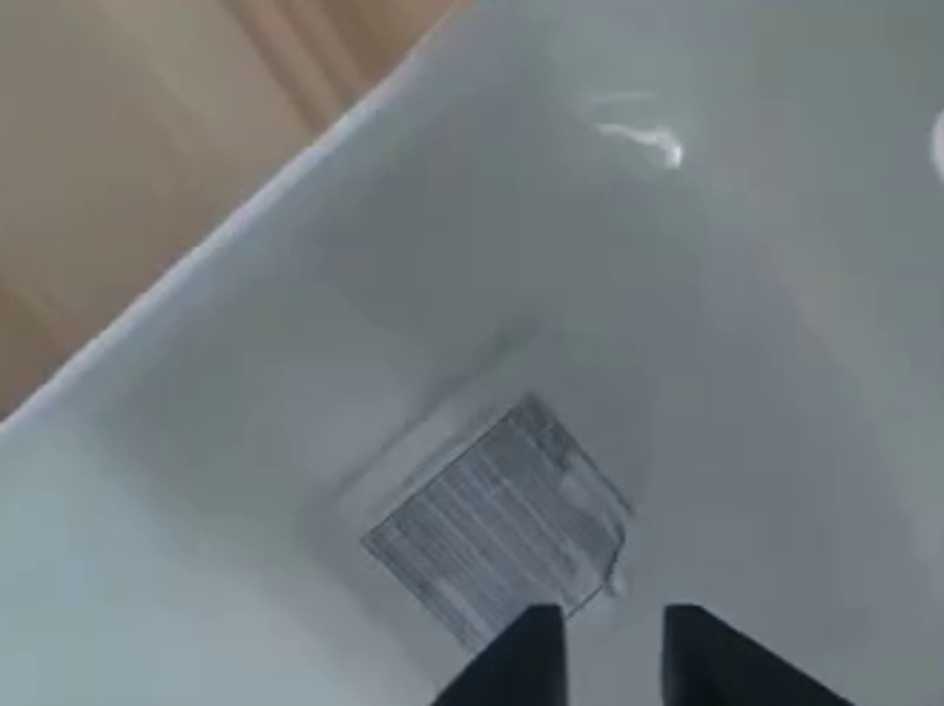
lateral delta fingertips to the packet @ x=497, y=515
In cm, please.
left 1.7 cm
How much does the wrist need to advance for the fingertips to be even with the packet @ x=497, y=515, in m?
0.051 m
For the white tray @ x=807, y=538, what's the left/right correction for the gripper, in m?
right 0.040 m
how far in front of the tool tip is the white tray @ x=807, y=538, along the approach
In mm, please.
64 mm
